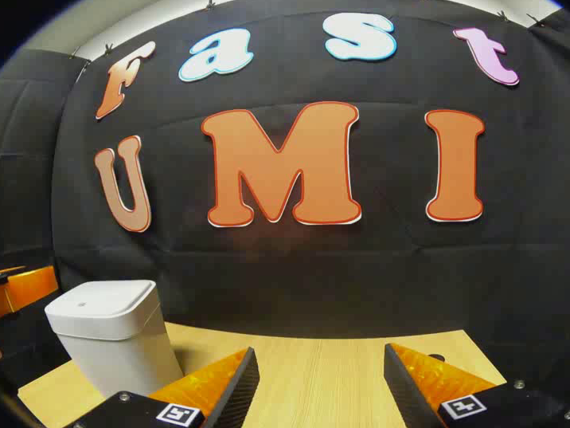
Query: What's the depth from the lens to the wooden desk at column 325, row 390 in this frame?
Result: 0.505 metres
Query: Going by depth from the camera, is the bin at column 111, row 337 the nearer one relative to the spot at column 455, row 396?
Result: no
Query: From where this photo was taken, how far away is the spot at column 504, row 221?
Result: 0.613 metres
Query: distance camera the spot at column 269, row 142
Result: 0.691 metres
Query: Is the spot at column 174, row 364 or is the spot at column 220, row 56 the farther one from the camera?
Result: the spot at column 220, row 56
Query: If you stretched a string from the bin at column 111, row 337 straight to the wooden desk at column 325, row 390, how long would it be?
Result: 0.523 metres
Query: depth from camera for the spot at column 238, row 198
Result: 0.727 metres
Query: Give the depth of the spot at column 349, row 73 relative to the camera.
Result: 0.636 metres
